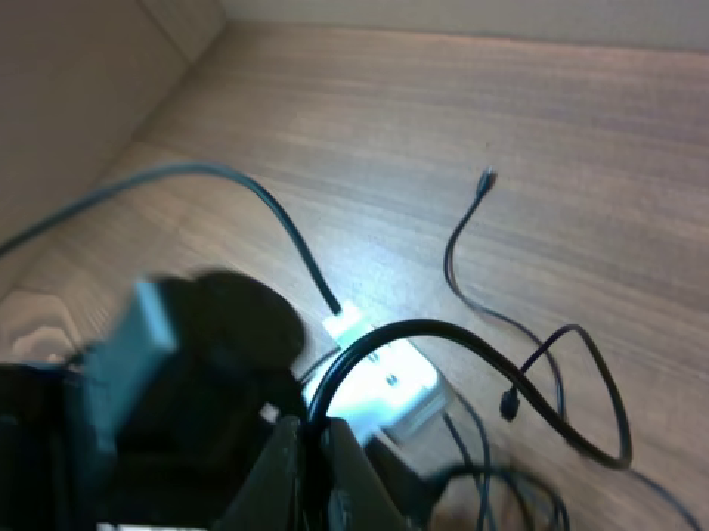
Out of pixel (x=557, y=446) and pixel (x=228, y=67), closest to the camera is pixel (x=557, y=446).
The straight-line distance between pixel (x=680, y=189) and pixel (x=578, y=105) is 125 mm.
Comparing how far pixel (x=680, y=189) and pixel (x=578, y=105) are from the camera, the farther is pixel (x=578, y=105).
